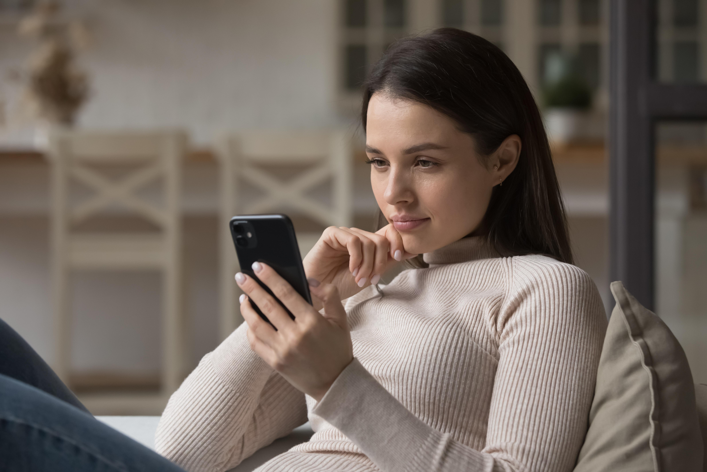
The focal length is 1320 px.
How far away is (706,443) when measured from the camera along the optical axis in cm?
135

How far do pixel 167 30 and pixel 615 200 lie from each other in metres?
3.79

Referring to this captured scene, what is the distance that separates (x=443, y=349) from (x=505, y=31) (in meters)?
5.53

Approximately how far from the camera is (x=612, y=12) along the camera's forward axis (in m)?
3.63

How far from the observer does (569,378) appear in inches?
52.1

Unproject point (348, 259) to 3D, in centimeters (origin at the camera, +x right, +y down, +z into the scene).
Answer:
(-1, 3, 184)

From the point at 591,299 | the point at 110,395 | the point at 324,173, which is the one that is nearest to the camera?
the point at 591,299

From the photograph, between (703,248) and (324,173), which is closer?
(703,248)

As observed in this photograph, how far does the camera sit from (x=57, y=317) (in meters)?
4.86

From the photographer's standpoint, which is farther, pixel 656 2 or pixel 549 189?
pixel 656 2

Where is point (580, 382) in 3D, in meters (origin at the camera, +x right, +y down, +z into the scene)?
(0.23, 0.15, 1.33)

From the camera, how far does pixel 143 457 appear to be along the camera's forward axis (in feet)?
3.75

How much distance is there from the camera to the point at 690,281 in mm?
3656

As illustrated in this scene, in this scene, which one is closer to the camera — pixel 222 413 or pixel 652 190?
pixel 222 413

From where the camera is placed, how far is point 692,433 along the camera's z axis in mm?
1264

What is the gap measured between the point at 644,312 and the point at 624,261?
2.26 metres

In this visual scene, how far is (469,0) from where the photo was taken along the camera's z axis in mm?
6812

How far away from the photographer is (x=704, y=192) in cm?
363

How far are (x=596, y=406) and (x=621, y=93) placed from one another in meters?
2.36

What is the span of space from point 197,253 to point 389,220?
16.4 ft

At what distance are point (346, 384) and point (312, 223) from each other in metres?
5.48

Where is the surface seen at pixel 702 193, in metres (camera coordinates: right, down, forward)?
(0.95, -0.12, 3.62)

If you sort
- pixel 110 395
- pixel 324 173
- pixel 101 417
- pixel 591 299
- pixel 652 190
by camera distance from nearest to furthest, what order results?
pixel 591 299 → pixel 101 417 → pixel 652 190 → pixel 324 173 → pixel 110 395
